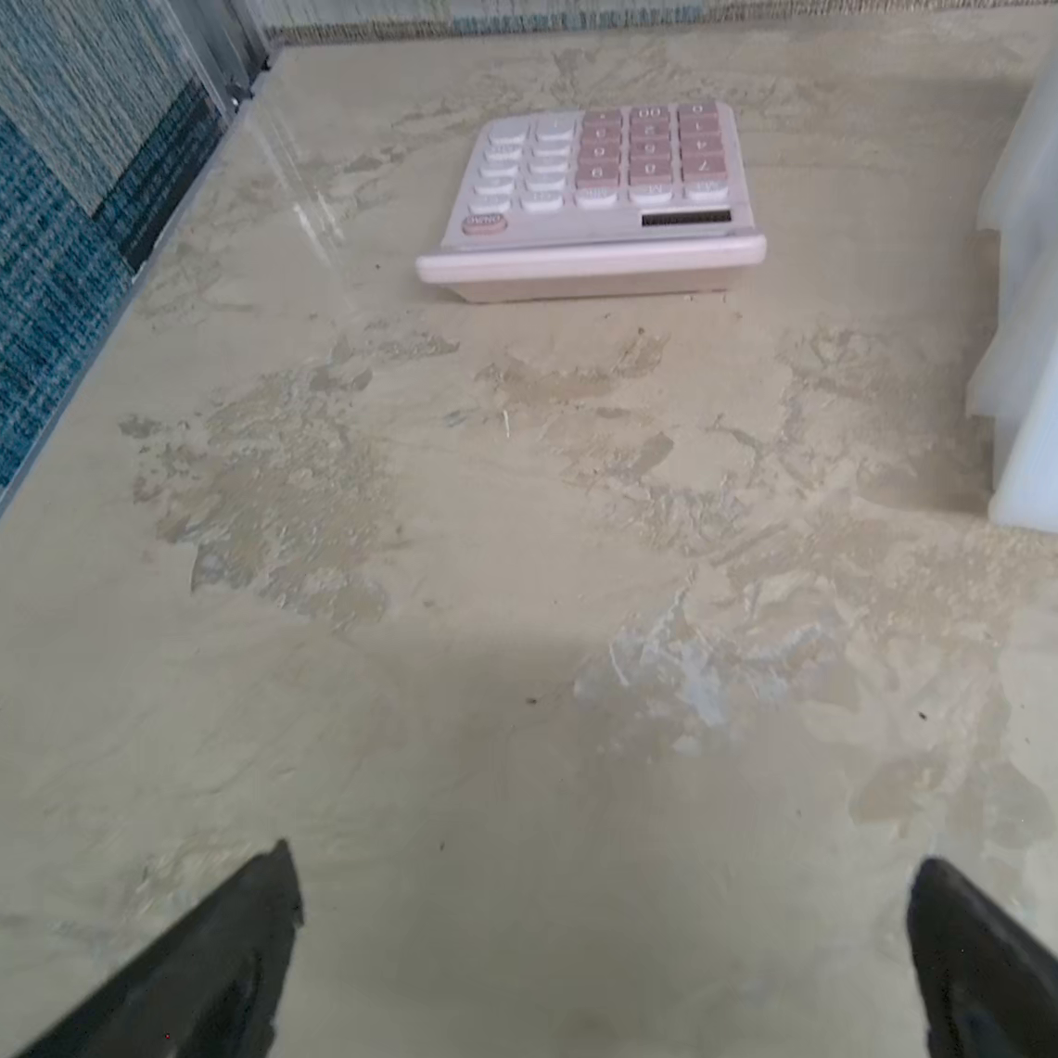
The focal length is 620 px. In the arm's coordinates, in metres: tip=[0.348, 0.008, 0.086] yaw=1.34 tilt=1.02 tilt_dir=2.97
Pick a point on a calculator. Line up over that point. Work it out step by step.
Calculator: at (603, 198)
Spot straight below the gripper: (622, 918)
Offset right in the image ≈ 0.000 m
Offset up in the image ≈ 0.227 m
Image right, in the arm's axes = (cos(yaw), sin(yaw)) = (cos(1.34), sin(1.34)) = (0.229, 0.973)
Image up, in the arm's axes = (-sin(yaw), cos(yaw)) = (-0.973, 0.229)
Move = offset right × image right + offset up × image up = 0.000 × (0.229, 0.973) + 0.227 × (-0.973, 0.229) = (-0.221, 0.052) m
Target = tip + move = (0.348, 0.008) + (-0.221, 0.052) = (0.127, 0.060) m
Length of the move = √((-0.221)² + 0.052²) = 0.227 m
Lined up to begin with (within 0.02 m)? 0.227 ≥ 0.02, so no
